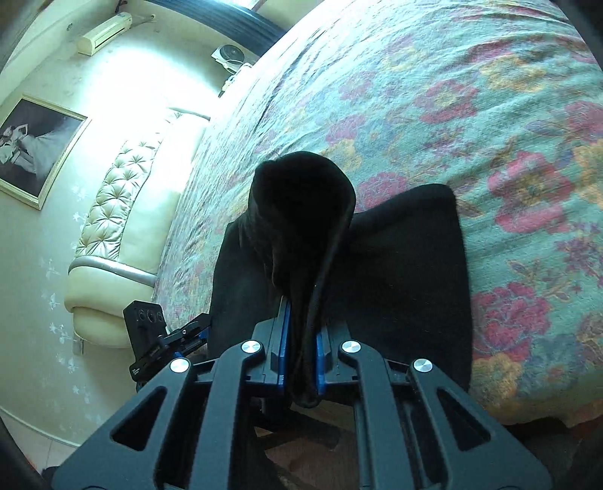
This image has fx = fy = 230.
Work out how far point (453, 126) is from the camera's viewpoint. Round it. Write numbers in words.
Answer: Nineteen centimetres
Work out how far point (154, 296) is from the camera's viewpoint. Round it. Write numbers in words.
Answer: One hundred one centimetres
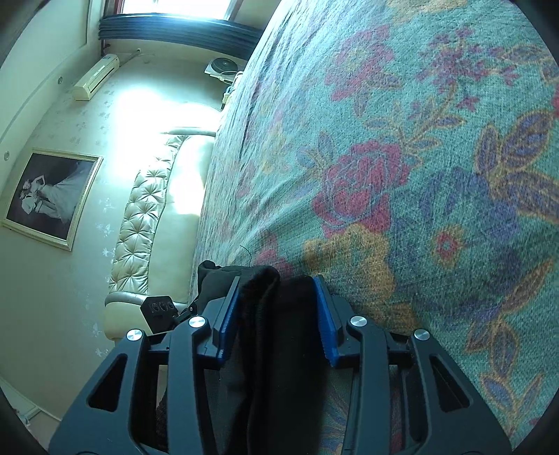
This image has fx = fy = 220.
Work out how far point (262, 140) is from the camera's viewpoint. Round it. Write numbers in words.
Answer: Twenty-nine centimetres
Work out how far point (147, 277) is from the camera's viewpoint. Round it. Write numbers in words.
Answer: One hundred eight centimetres
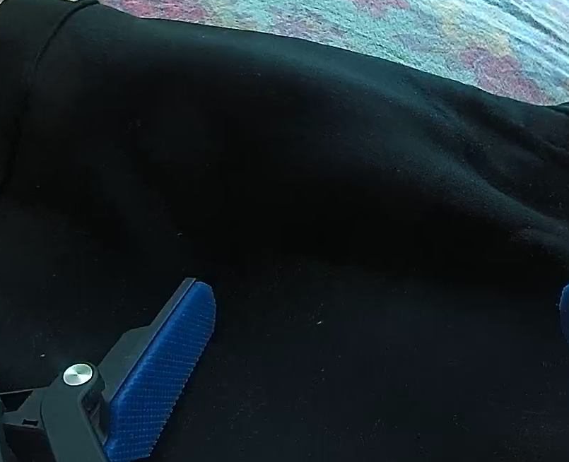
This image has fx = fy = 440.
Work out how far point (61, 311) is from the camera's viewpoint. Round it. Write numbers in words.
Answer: Twelve centimetres
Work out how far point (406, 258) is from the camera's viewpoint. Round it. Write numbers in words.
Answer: Fourteen centimetres
